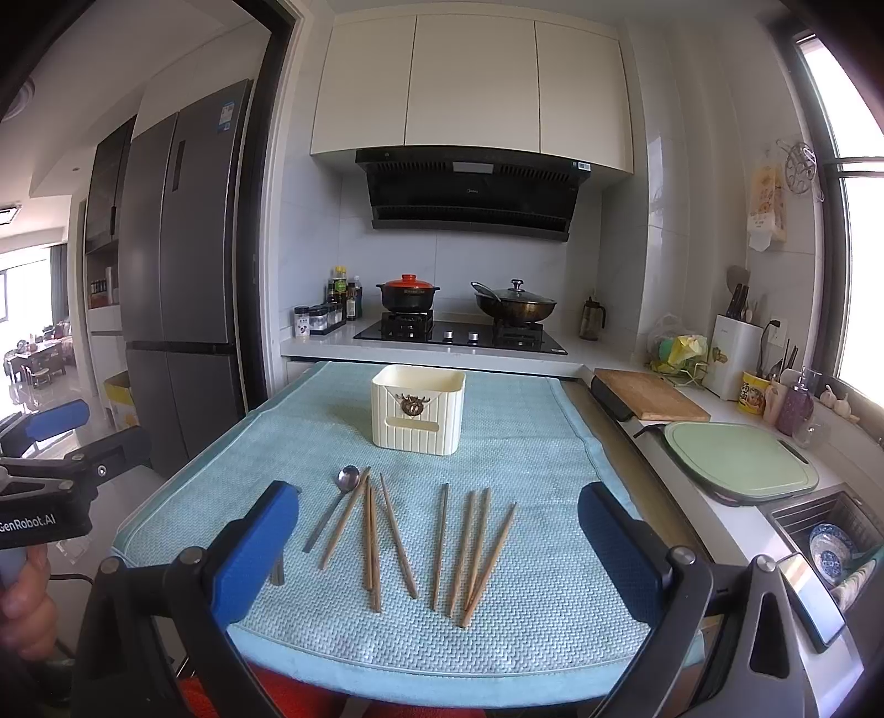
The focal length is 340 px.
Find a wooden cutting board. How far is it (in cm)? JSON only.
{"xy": [649, 395], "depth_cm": 72.0}
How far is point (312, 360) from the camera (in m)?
1.14
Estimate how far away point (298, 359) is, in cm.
114.2
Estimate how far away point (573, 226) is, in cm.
140.3
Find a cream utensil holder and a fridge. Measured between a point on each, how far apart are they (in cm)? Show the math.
Cream utensil holder: pixel (415, 402), depth ≈ 58.2 cm
Fridge: pixel (179, 185), depth ≈ 88.7 cm
Difference across the image ≈ 128.5 cm
Depth difference = 88.7 − 58.2 = 30.5 cm
Straight-line distance = √(difference across the image² + depth difference²) = √(128.5² + 30.5²) = 132.1 cm
